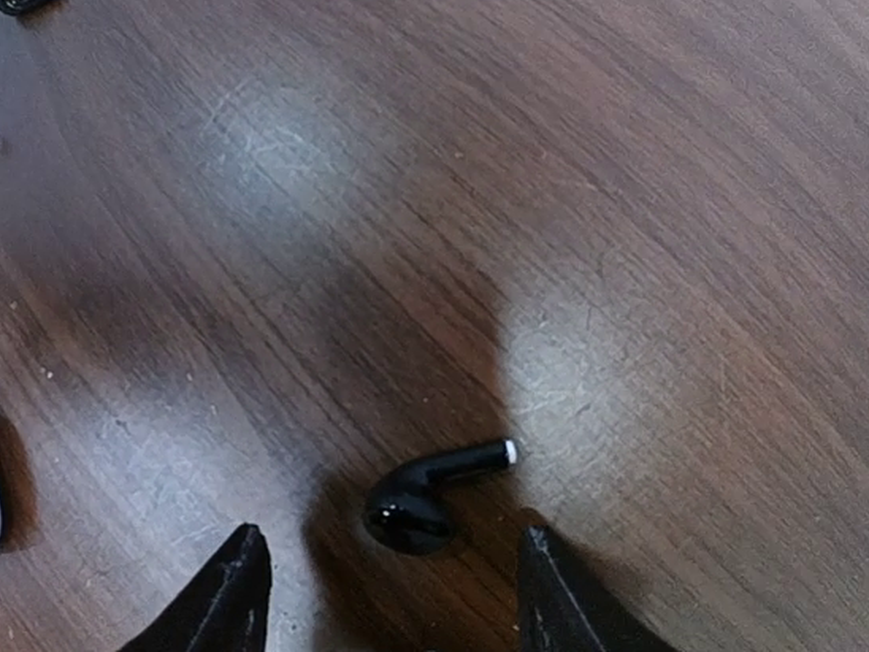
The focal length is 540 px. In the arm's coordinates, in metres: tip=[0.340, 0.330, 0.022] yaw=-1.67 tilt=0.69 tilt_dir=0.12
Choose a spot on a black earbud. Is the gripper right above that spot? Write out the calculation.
Black earbud: pixel (409, 521)
Spot straight below the gripper: (394, 553)
Error right in the picture ≈ 0.004 m
Error up in the picture ≈ 0.007 m
Picture right, in the arm's axes = (cos(yaw), sin(yaw)) = (cos(-1.67), sin(-1.67)) = (-0.099, -0.995)
Picture up, in the arm's axes = (-sin(yaw), cos(yaw)) = (0.995, -0.099)
Move = error right × picture right + error up × picture up = 0.004 × (-0.099, -0.995) + 0.007 × (0.995, -0.099) = (0.007, -0.005) m
Target = tip + move = (0.340, 0.330) + (0.007, -0.005) = (0.347, 0.325) m
Length of the move = √(0.007² + (-0.005)²) = 0.009 m
Lined up (within 0.02 m)? 0.009 < 0.02, so yes
